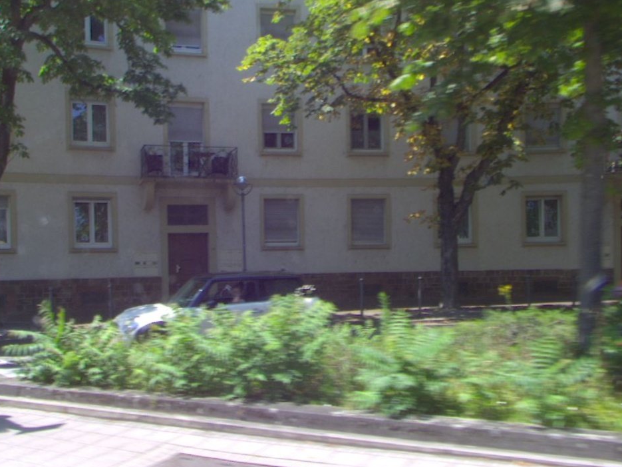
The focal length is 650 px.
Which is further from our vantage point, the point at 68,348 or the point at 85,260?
the point at 85,260

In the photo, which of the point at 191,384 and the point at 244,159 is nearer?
the point at 191,384

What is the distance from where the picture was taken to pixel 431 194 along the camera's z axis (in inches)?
908

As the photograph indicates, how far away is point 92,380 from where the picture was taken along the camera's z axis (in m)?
6.95

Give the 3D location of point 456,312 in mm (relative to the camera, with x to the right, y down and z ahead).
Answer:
(4041, 2155, 18816)

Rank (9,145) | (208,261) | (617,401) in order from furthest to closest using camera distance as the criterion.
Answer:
(208,261) → (9,145) → (617,401)

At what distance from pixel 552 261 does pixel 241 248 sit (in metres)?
10.6

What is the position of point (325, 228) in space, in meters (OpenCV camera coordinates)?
(0.46, -0.16, 22.35)

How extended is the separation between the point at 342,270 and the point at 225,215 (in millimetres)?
4387

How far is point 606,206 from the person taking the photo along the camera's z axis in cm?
797

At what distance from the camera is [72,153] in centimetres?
1953

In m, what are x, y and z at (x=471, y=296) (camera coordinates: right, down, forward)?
(5.43, 2.11, 23.00)

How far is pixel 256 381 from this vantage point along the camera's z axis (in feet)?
20.7

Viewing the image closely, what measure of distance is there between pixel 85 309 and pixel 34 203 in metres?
3.43

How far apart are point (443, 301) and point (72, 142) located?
1207cm

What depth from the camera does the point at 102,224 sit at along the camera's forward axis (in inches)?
805

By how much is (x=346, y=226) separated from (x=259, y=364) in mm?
16409

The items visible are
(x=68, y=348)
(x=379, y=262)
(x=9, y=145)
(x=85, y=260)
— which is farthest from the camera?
(x=379, y=262)

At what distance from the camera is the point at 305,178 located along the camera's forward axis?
22.2m

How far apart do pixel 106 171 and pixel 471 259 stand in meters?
12.5

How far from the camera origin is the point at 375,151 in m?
23.0

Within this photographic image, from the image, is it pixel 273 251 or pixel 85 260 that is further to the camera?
pixel 273 251

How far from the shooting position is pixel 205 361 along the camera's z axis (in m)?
6.62
